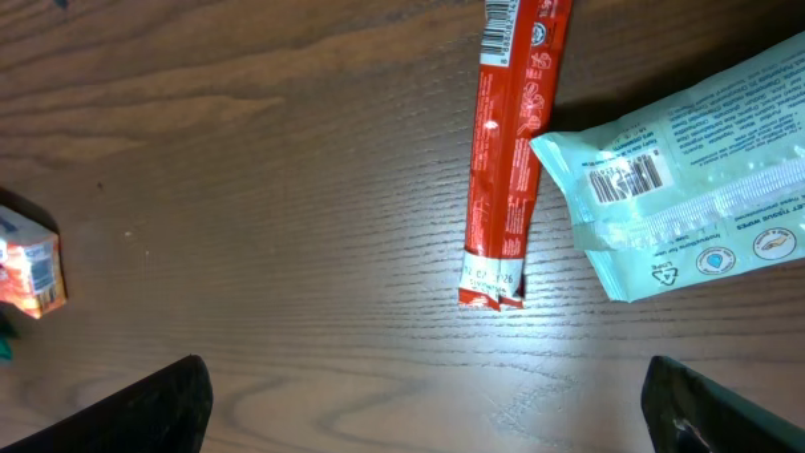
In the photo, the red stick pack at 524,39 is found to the right of the gripper.
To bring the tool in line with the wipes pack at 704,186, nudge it right.
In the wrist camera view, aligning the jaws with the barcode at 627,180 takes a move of 7 cm right and 3 cm up.
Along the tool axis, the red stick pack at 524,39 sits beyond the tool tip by 10 cm.
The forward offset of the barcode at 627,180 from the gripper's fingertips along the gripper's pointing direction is 8 cm.
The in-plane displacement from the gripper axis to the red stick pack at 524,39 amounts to 4 cm right and 7 cm up.
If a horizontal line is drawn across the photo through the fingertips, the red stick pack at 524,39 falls above it.
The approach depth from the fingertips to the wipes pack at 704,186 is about 7 cm.
